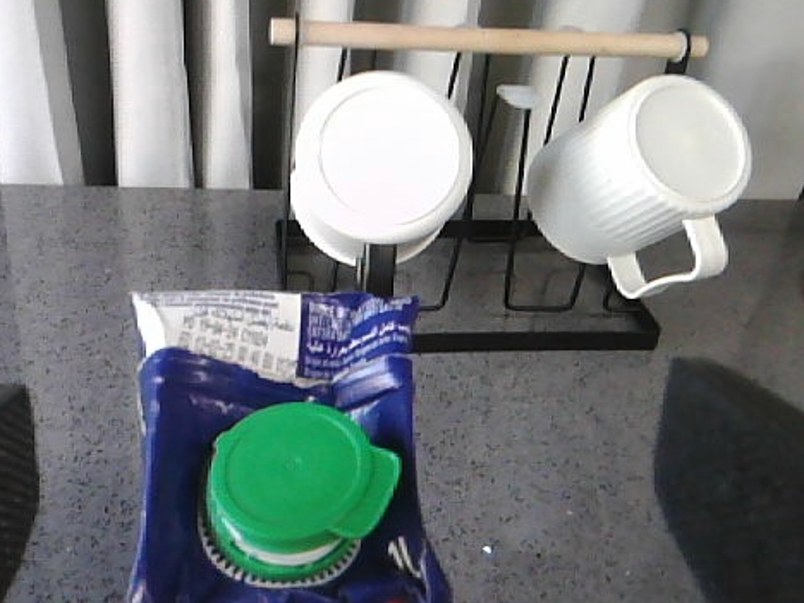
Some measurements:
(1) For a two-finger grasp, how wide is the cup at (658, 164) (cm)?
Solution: roughly 11.3 cm
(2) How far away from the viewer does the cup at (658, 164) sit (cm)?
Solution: roughly 42.0 cm
